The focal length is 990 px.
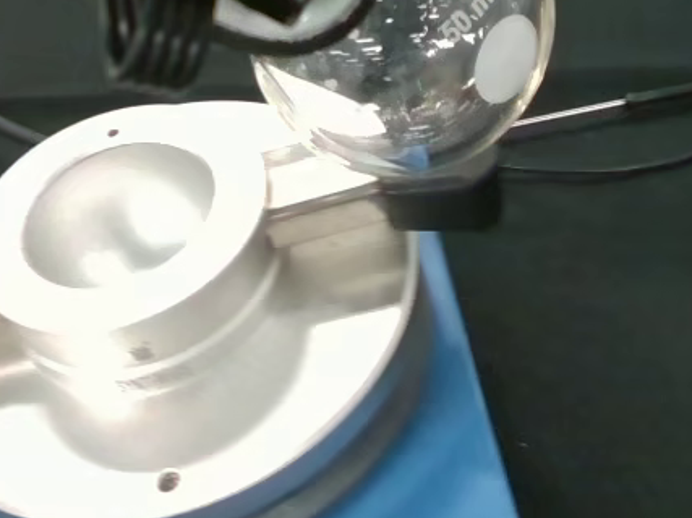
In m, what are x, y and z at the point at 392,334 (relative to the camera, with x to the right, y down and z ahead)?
(0.012, 0.019, 0.246)

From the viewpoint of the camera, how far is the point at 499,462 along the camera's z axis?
0.833 ft

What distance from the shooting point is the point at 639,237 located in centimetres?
36.9

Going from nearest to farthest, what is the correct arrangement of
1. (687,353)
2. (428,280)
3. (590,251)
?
1. (428,280)
2. (687,353)
3. (590,251)

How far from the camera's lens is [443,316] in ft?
0.94

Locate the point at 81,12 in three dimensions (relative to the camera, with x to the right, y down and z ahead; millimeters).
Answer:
(-142, -133, 533)

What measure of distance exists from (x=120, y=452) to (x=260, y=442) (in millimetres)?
35

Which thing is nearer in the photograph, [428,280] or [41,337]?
[41,337]

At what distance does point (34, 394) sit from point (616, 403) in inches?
7.23

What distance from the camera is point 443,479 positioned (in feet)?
0.83

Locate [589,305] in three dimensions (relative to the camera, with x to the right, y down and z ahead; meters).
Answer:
(0.086, 0.016, 0.353)

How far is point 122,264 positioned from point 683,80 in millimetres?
266

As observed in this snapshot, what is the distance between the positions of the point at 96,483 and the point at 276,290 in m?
0.06

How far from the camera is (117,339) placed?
9.12 inches

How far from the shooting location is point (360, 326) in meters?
0.25

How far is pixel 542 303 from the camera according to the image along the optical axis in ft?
1.17

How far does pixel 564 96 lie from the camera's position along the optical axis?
0.43 metres

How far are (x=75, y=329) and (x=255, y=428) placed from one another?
4.8 cm

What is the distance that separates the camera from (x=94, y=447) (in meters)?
0.24

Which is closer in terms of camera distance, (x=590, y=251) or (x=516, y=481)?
(x=516, y=481)

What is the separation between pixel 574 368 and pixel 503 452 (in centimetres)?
4.0

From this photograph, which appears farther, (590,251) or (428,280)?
(590,251)

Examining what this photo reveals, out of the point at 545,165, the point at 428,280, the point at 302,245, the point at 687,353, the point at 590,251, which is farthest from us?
the point at 545,165
